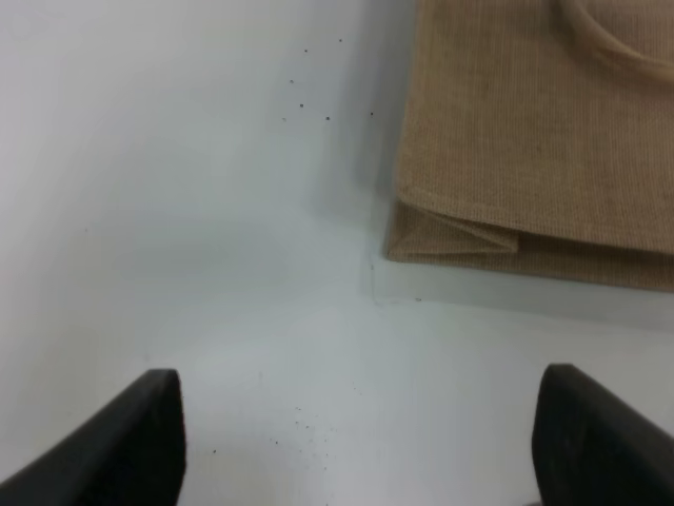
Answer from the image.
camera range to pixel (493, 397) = 367 millimeters.
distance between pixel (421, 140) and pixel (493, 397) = 158 millimeters.
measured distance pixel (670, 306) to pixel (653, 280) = 21 millimeters.
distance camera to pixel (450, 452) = 350 millimeters.
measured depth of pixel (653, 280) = 394 millimeters.
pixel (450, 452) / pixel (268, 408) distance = 103 millimeters.
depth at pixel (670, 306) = 398 millimeters.
